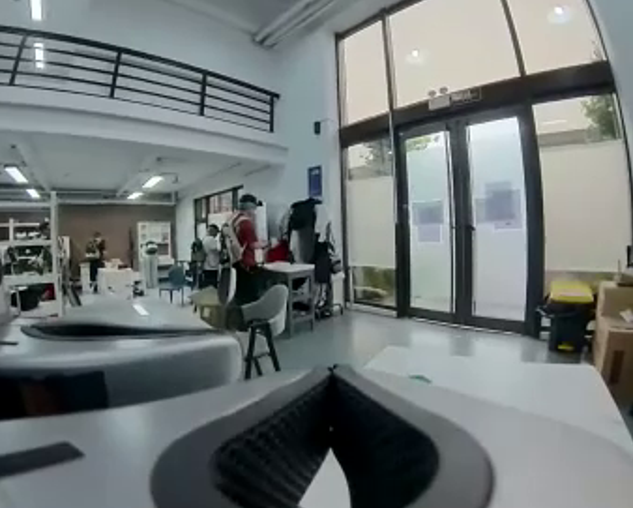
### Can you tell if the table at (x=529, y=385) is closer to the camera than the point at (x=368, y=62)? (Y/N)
Y

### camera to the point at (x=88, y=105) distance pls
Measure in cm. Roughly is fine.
It's 252 cm away.

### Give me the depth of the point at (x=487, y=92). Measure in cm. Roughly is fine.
Around 248 cm.

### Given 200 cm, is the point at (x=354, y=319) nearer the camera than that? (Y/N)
N

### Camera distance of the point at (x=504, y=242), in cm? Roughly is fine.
It's about 263 cm away.

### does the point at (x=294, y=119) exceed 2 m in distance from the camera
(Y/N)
Y

